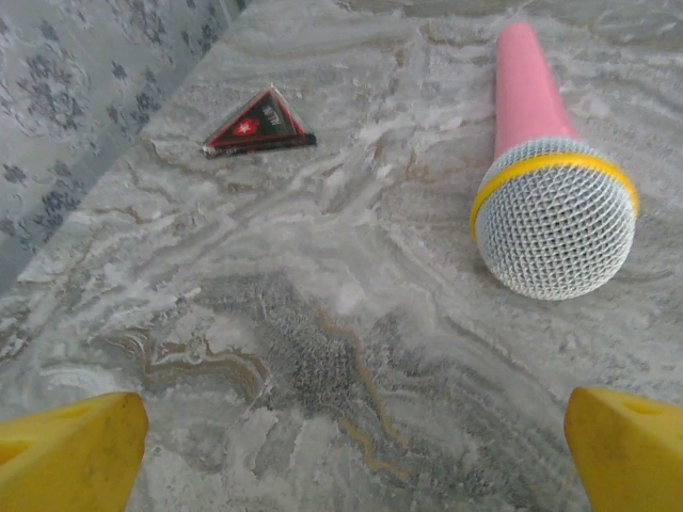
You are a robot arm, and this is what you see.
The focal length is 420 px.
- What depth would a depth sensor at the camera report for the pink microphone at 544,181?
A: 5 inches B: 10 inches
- A
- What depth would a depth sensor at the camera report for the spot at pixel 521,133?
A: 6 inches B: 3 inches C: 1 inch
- A
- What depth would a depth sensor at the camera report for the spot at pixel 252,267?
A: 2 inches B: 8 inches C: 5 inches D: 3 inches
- B
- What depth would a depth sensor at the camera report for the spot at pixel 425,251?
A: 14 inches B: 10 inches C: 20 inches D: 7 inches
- D
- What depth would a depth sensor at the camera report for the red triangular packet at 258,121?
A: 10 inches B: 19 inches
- A
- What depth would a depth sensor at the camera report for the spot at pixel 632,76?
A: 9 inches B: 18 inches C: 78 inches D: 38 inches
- A
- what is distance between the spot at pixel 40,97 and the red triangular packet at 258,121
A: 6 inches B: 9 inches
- A
